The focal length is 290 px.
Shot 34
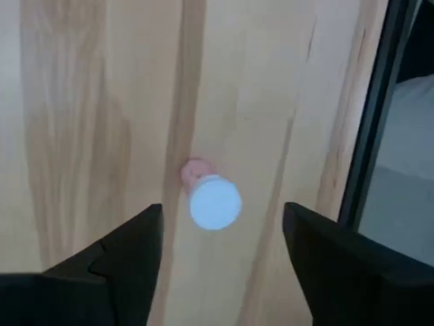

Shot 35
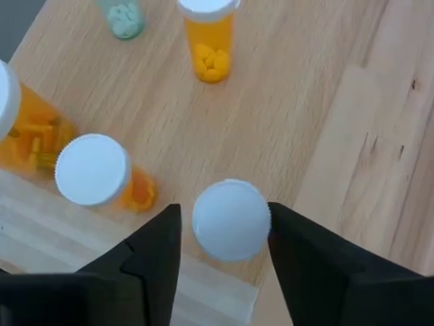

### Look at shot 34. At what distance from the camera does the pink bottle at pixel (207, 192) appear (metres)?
0.148 m

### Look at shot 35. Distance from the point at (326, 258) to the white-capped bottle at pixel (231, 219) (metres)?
0.030 m

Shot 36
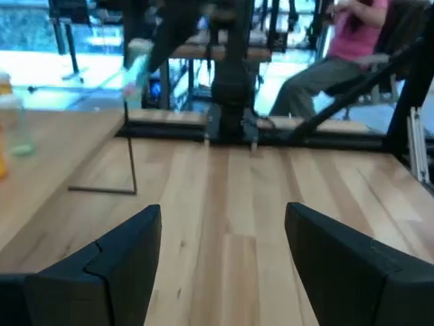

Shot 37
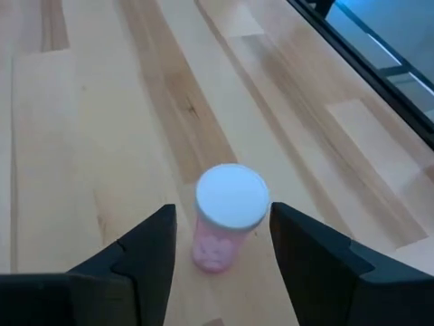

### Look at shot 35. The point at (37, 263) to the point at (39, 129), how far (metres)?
0.073 m

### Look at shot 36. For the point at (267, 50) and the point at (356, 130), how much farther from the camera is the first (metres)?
1.214 m

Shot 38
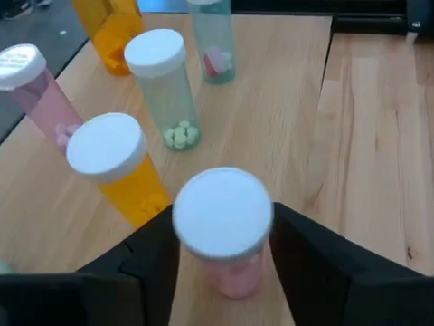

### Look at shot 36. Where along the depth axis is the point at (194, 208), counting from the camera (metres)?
0.479 m

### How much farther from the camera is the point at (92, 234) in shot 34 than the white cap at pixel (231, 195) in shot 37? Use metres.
0.097 m

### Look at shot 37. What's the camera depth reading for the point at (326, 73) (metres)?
0.259 m

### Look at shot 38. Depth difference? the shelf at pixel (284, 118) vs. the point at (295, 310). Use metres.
0.085 m

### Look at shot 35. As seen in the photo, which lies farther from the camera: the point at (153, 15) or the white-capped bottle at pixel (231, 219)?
the point at (153, 15)

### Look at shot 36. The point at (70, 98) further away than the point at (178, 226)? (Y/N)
Y

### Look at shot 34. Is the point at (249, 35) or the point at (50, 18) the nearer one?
the point at (50, 18)

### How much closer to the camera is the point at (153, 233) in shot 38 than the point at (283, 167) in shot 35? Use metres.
0.236 m

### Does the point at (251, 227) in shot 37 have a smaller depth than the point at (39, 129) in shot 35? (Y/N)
Y

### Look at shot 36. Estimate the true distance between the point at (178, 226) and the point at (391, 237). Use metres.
0.315 m

